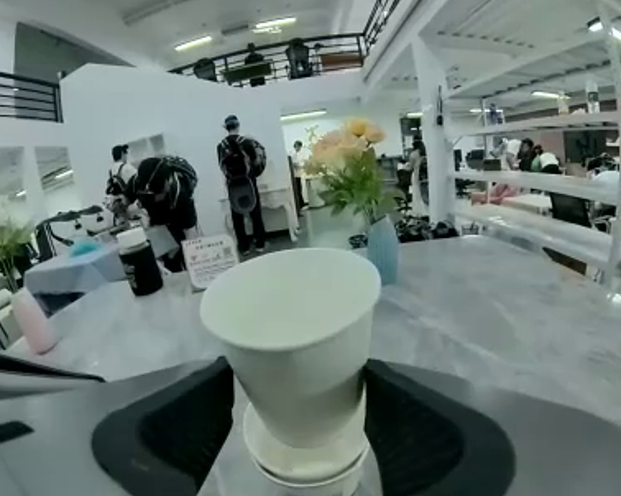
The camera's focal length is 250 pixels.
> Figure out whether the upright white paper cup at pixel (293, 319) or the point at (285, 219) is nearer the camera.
Looks like the upright white paper cup at pixel (293, 319).
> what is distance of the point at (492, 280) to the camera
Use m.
Roughly 0.390 meters from the viewpoint.
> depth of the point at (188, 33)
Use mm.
4060 millimeters from the camera.
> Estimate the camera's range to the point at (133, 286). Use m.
0.518 meters, roughly.
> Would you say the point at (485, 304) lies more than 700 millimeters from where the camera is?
No
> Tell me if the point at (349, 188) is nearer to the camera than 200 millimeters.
No
